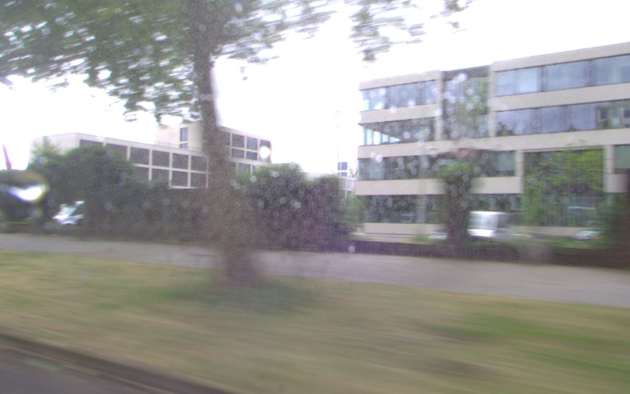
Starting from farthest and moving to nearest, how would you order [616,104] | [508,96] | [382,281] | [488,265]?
[508,96], [616,104], [488,265], [382,281]

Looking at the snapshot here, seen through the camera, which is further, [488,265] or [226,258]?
[488,265]

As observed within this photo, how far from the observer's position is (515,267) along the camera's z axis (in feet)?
42.0

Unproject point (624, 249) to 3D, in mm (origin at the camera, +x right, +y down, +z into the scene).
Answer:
(7915, 1306, 12446)

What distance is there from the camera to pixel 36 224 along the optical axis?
2795 centimetres

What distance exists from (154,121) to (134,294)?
1711 cm

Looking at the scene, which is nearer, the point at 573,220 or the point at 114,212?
the point at 114,212

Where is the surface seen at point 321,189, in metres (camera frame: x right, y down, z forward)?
(0.22, -0.24, 17.75)

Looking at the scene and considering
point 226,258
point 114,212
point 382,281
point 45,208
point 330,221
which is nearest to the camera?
point 226,258

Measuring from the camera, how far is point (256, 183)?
1917cm

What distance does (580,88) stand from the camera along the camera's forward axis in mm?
43704

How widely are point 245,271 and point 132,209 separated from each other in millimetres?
17451

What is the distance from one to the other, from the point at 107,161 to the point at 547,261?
2052 centimetres

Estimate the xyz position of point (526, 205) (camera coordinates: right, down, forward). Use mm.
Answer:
(19702, 711, 45774)

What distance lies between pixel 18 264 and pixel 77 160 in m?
14.9

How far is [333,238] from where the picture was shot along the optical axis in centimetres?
1733

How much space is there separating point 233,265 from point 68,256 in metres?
9.24

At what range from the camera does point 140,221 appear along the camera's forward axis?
915 inches

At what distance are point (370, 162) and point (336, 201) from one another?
38.5 meters

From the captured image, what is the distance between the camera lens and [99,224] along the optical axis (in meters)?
25.0

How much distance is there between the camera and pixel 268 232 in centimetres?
1907

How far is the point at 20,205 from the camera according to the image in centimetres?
3122

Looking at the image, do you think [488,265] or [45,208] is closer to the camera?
[488,265]
